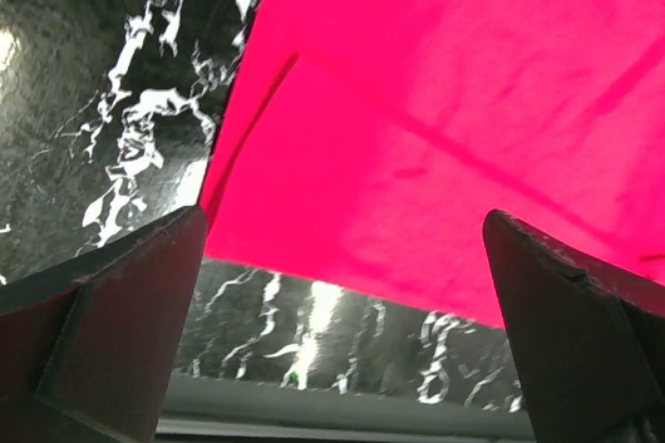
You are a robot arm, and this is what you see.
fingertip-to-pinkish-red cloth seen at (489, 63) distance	25.0 centimeters.
